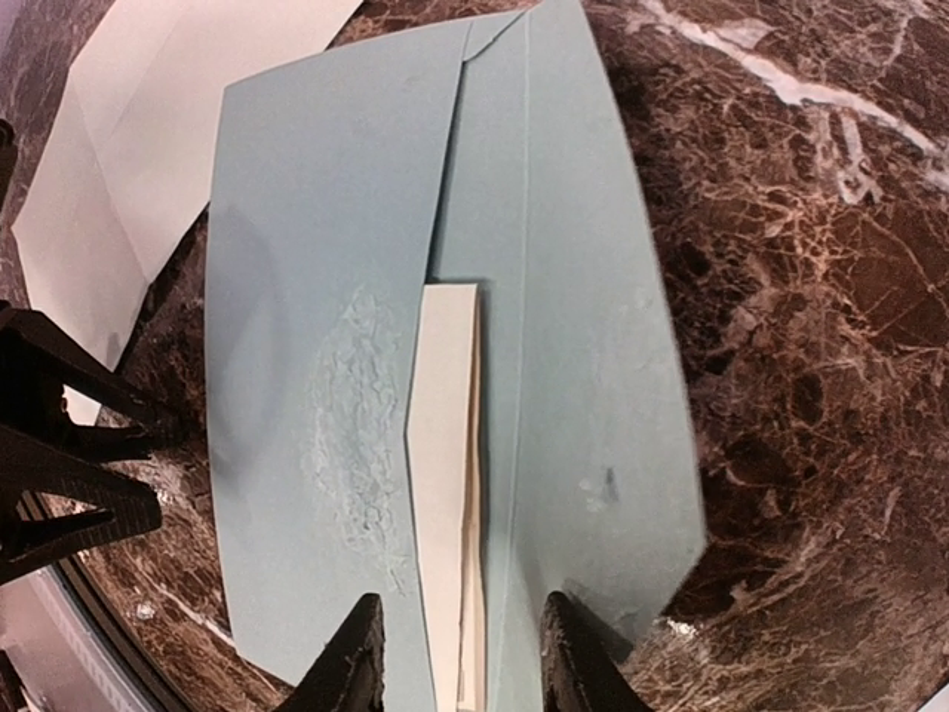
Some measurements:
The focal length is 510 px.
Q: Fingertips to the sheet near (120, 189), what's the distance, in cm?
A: 21.9
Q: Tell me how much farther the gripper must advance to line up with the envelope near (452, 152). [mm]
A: 68
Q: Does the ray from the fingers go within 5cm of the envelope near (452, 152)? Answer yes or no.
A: No
